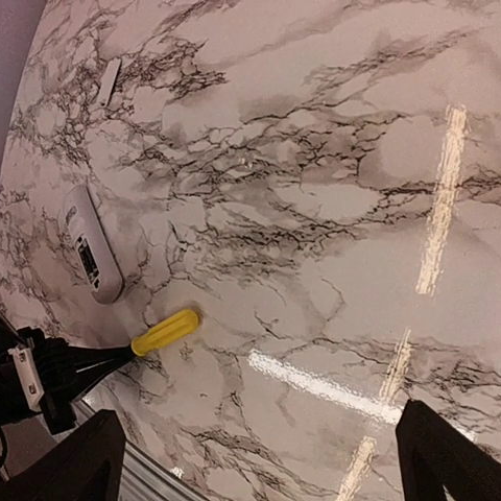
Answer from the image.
side shift to align with the white remote control at pixel (89, 240) (cm; positive means left)	+17.5
fingertip plane to the white remote control at pixel (89, 240) (cm)	25.9
